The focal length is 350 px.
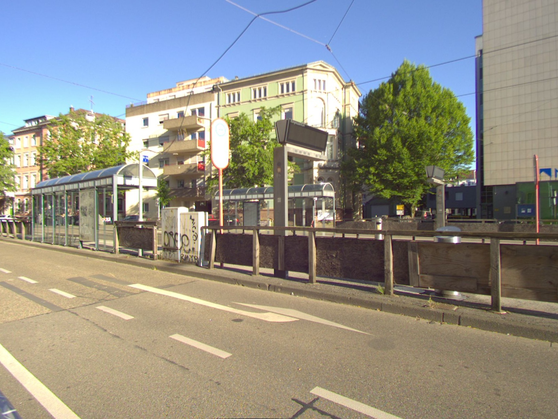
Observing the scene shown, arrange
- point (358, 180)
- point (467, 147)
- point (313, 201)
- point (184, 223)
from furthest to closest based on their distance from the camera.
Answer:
point (467, 147) → point (358, 180) → point (313, 201) → point (184, 223)

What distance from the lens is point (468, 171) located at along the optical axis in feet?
110

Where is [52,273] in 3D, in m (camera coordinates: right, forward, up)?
(-5.62, 8.30, -1.55)

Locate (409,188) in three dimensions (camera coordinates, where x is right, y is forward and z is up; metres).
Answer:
(11.56, 31.68, 1.80)

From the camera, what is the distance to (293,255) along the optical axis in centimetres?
683

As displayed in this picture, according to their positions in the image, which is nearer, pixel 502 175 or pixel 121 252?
pixel 121 252

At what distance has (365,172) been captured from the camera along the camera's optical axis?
30.8 metres

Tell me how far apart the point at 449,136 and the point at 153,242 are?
30119 mm

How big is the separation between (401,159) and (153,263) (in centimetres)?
2462

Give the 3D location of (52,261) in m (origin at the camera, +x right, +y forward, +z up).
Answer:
(-7.07, 10.45, -1.58)

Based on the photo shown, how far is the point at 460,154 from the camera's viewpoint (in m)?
36.7

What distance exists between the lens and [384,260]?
5779mm

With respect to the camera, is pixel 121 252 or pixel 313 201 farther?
pixel 313 201

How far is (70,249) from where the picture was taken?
12677mm

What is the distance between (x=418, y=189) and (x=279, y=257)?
29.9 metres

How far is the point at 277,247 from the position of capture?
7.08 meters

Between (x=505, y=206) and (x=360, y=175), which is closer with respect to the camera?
(x=360, y=175)

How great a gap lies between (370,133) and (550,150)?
598 inches

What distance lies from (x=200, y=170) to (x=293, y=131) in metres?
34.5

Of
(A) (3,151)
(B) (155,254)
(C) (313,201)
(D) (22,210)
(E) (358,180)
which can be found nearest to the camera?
(B) (155,254)

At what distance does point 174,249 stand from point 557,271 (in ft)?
25.5

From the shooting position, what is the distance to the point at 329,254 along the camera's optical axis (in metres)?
6.33

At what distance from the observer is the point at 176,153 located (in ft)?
138
